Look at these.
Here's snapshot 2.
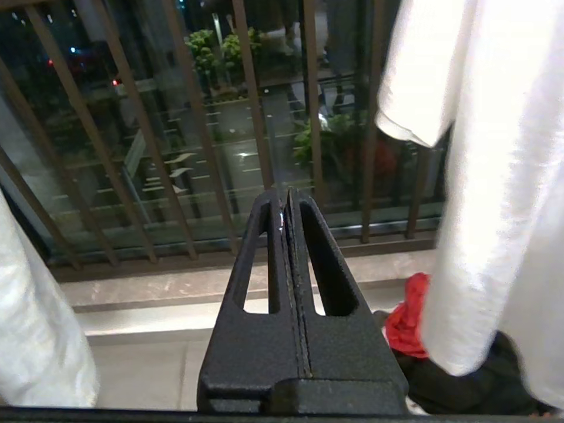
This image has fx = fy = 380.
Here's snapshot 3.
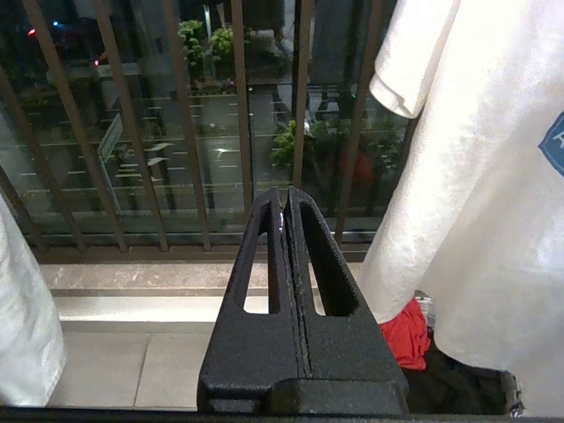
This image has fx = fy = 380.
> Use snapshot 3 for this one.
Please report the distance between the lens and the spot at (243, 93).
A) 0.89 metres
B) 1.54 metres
A
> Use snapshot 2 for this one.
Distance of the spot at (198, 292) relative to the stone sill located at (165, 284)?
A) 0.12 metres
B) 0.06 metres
A
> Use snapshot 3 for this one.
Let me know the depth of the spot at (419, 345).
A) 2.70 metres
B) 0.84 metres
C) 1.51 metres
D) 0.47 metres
B
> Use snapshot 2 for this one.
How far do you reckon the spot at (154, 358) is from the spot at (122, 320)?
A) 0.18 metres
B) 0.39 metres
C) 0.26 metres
A
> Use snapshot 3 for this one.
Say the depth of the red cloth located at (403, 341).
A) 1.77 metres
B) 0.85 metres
B
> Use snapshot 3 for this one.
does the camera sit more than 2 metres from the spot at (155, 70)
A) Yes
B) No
B
